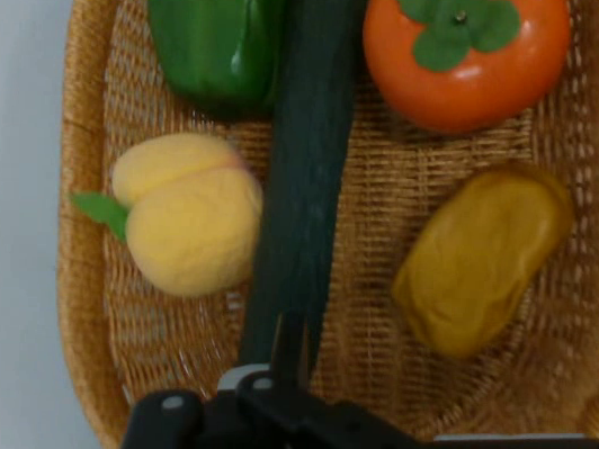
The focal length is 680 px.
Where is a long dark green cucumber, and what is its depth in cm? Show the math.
Location: (304, 198)
Edge pixels: (268, 176), (340, 185)
Size in pixels = sqrt((340 - 268)**2 + (185 - 176)**2) = 73 px
Real size ~ 3.4 cm
Depth = focal length * real size / size in pixels = 680 * 3.4 / 73 = 31.7 cm
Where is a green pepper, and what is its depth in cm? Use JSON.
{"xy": [214, 41], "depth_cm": 32.8}
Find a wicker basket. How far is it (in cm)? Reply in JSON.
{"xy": [90, 356], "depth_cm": 32.8}
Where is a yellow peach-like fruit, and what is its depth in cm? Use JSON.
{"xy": [191, 219], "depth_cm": 30.9}
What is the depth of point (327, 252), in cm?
31.5
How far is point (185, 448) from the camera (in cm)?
11.9
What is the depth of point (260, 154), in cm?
37.7
